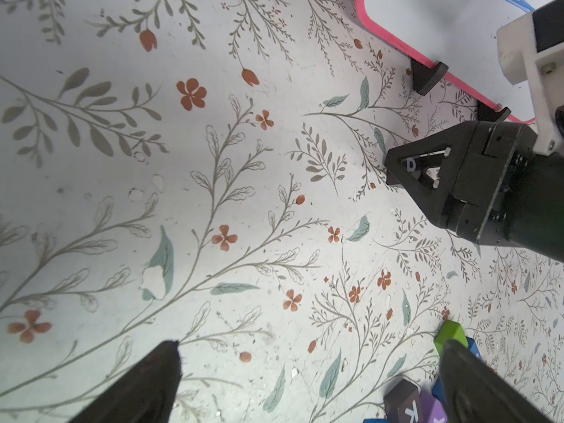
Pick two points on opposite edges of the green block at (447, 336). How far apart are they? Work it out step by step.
Actual size ≈ 3.1 cm
Edges: (434, 340), (463, 332)
Size in the image = sqrt((463 - 434)^2 + (340 - 332)^2) = 30 px
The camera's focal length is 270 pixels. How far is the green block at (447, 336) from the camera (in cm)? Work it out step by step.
Depth = focal length * actual size / size in the image = 270 * 3.1 / 30 = 27.9 cm
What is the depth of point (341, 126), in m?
0.222
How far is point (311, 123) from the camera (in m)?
0.205
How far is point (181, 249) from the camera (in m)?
0.150
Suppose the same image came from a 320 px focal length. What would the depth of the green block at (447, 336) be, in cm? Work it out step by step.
Depth = focal length * actual size / size in the image = 320 * 3.1 / 30 = 33.1 cm
